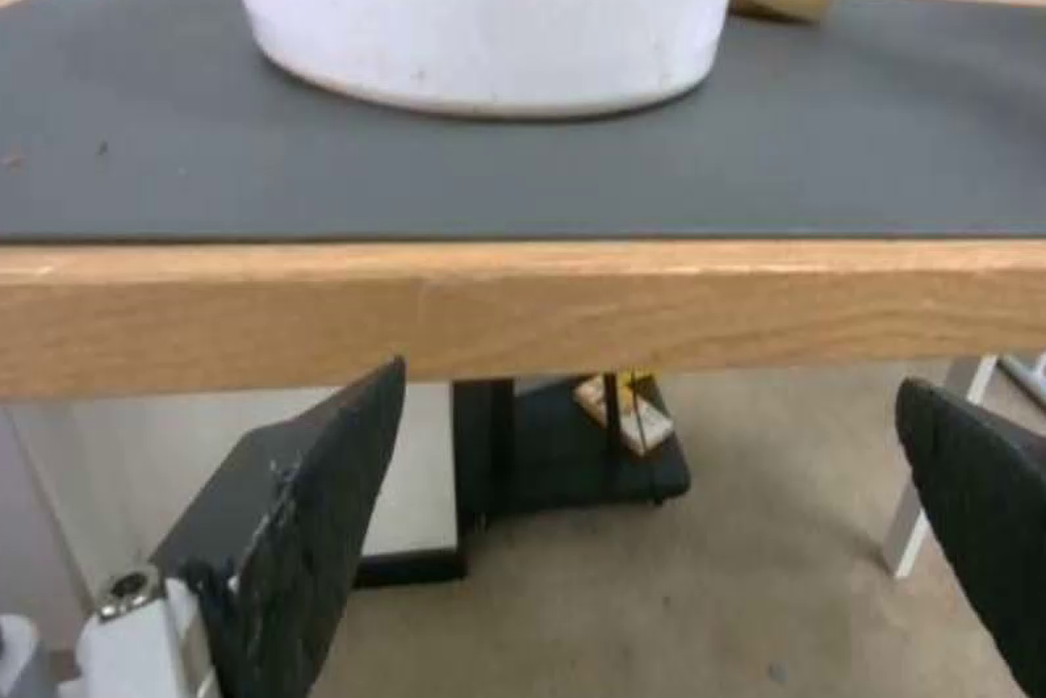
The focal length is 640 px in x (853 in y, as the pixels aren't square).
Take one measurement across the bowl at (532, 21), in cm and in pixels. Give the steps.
True span ≈ 17.2 cm
Edges: (249, 21), (724, 21)
Span in the image = 724 − 249 = 475 px
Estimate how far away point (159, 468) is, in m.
0.907
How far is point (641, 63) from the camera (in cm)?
22.1
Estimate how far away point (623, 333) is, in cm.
16.9
